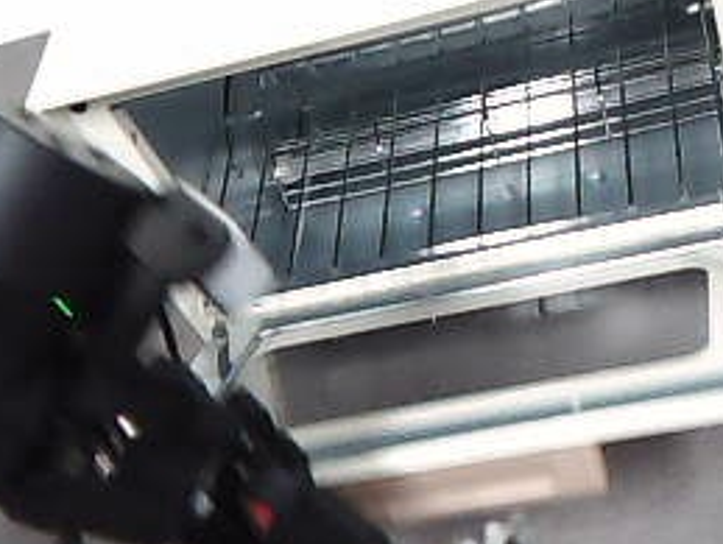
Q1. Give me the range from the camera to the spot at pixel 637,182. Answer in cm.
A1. Its depth is about 60 cm.

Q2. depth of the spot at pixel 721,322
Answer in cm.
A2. Depth: 54 cm.

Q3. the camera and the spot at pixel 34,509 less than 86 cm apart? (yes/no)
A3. yes

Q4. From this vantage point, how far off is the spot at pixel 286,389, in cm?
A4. 66 cm from the camera.

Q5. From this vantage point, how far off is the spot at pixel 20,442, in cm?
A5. 39 cm from the camera.

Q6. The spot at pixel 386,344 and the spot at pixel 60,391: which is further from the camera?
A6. My answer is the spot at pixel 386,344.

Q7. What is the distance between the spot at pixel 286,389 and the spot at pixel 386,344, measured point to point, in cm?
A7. It comes to 6 cm.

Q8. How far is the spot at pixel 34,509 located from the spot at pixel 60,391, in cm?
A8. Best guess: 4 cm.

